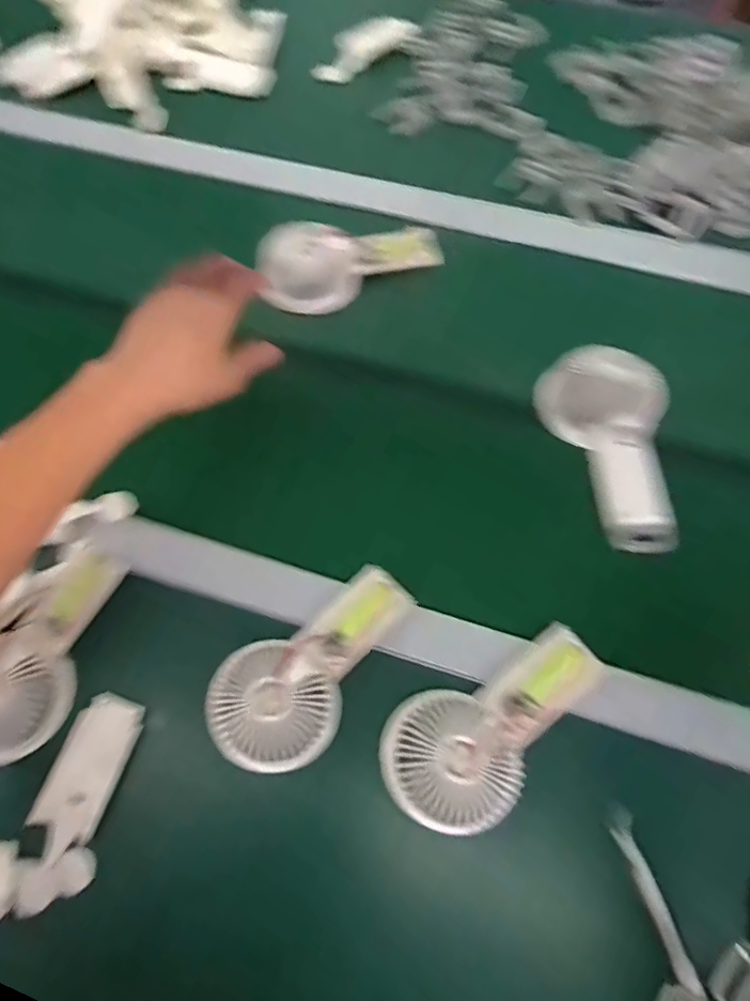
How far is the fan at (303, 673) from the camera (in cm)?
42.7
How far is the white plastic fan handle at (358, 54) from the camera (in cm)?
72.0
